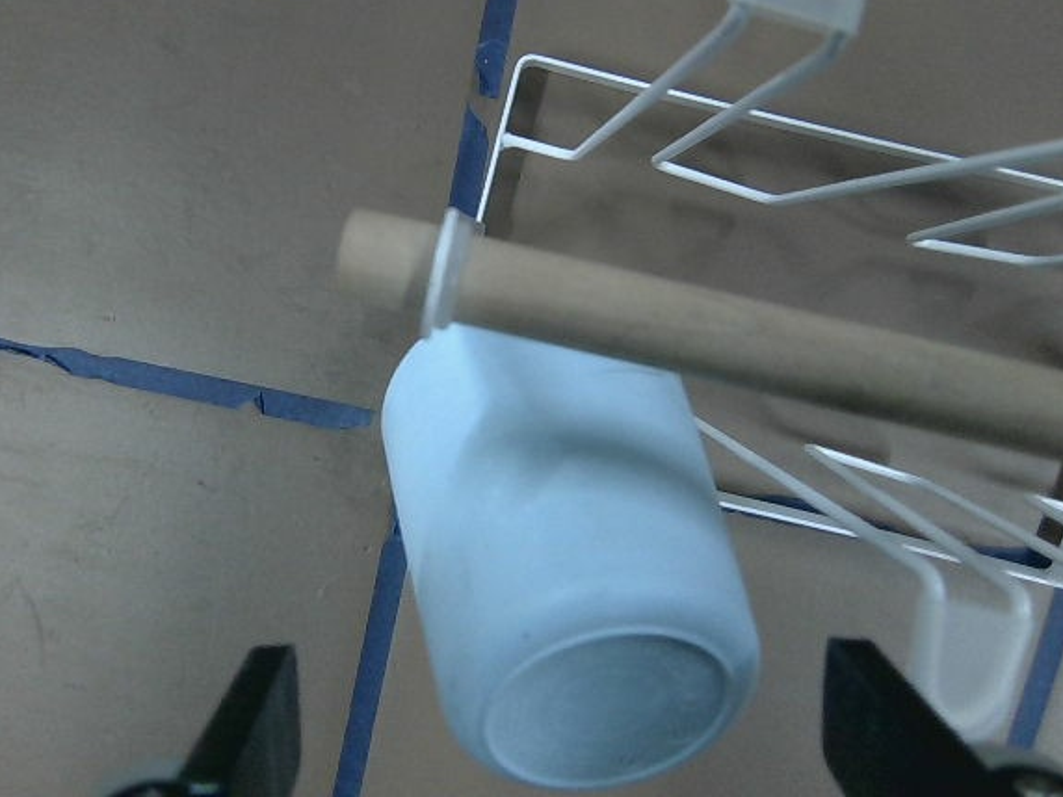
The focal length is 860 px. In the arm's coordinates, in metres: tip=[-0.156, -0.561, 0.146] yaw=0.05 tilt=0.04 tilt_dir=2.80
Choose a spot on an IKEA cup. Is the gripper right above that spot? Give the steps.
IKEA cup: at (590, 630)
Where the gripper would land: (557, 668)
Gap right in the picture ≈ 0.005 m
Gap up in the picture ≈ 0.015 m
Picture right, in the arm's axes = (cos(yaw), sin(yaw)) = (cos(0.05), sin(0.05)) = (0.999, 0.050)
Picture up, in the arm's axes = (-sin(yaw), cos(yaw)) = (-0.050, 0.999)
Move = gap right × picture right + gap up × picture up = 0.005 × (0.999, 0.050) + 0.015 × (-0.050, 0.999) = (0.004, 0.015) m
Target = tip + move = (-0.156, -0.561) + (0.004, 0.015) = (-0.152, -0.546) m
Distance to move = √(0.004² + 0.015²) = 0.016 m
Lined up (within 0.02 m)? 0.016 < 0.02, so yes
